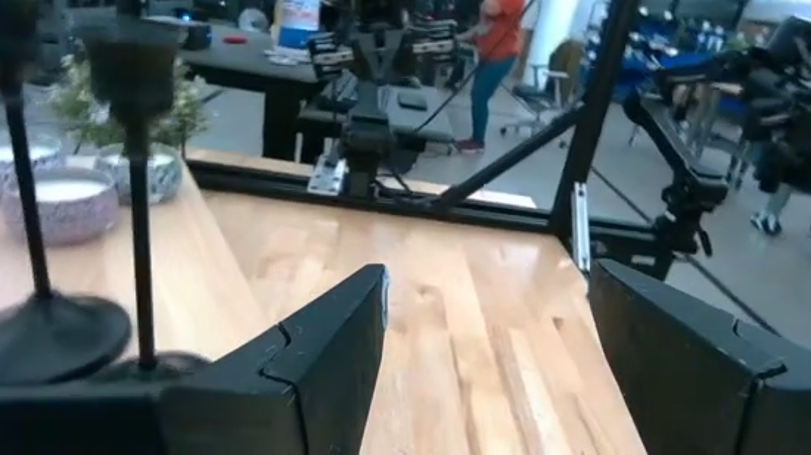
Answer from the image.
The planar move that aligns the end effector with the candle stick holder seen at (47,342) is 19.2 cm to the left and 8.3 cm down.
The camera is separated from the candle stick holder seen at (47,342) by 21.9 cm.
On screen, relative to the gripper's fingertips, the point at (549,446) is lower.
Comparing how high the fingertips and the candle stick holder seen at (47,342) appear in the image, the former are higher.
